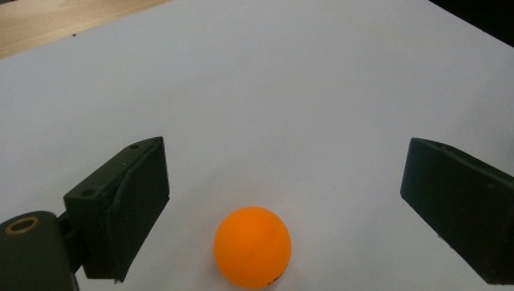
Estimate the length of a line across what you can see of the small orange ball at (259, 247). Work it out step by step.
Real size ~ 3.9 cm
Endpoints: (213, 247), (291, 247)
Size in pixels = 291 - 213 = 78 px
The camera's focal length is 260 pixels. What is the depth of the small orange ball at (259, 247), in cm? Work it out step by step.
Distance from the camera = focal length * real size / size in pixels = 260 * 3.9 / 78 = 13.0 cm
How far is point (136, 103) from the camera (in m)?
0.197
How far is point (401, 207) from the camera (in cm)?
18.8
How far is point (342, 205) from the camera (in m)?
0.181
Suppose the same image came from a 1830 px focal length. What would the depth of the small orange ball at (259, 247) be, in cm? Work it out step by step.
Distance from the camera = focal length * real size / size in pixels = 1830 * 3.9 / 78 = 91.5 cm
